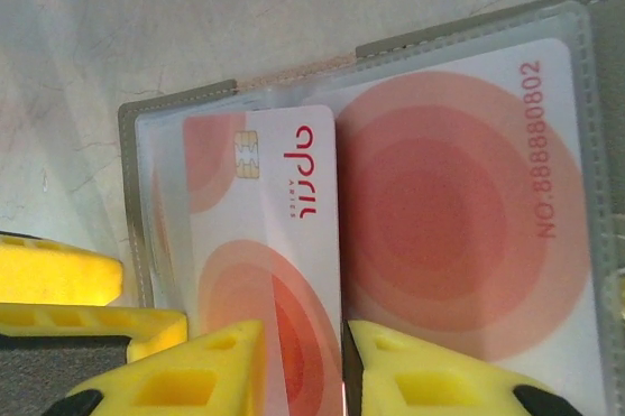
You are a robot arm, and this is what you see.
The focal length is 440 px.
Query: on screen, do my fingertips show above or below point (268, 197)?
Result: Below
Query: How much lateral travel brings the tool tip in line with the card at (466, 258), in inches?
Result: Right 1.2 inches
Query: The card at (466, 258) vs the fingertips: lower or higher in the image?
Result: Higher
